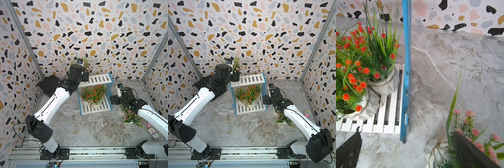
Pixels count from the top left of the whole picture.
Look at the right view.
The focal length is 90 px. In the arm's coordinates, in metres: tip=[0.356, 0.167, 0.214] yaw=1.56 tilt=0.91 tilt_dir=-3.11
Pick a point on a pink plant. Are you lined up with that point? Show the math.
Pink plant: at (439, 152)
Going straight down, the gripper lands at: (411, 133)
Error right in the picture ≈ 0.056 m
Error up in the picture ≈ -0.030 m
Picture right, in the arm's axes = (cos(yaw), sin(yaw)) = (cos(1.56), sin(1.56)) = (0.011, 1.000)
Picture up, in the arm's axes = (-sin(yaw), cos(yaw)) = (-1.000, 0.011)
Move = error right * picture right + error up * picture up = 0.056 * (0.011, 1.000) + (-0.030) * (-1.000, 0.011) = (0.031, 0.056) m
Target = tip + move = (0.356, 0.167) + (0.031, 0.056) = (0.387, 0.223) m
Length of the move = sqrt(0.031^2 + 0.056^2) = 0.064 m
Lined up (within 0.02 m)? 0.064 >= 0.02, so no
